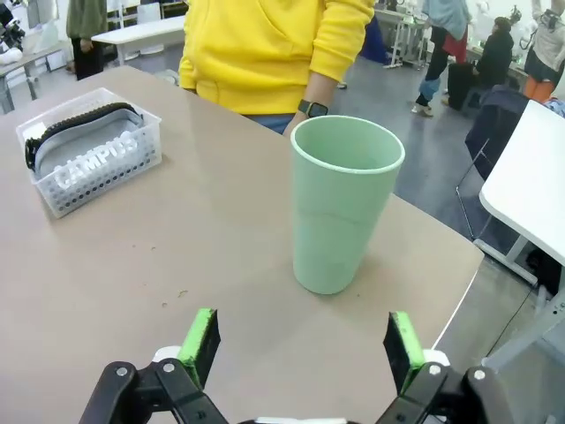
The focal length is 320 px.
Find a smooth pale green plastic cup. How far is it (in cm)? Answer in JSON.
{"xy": [345, 204], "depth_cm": 23.0}
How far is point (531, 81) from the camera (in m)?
1.883
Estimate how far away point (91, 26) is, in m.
1.538
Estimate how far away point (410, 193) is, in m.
1.805
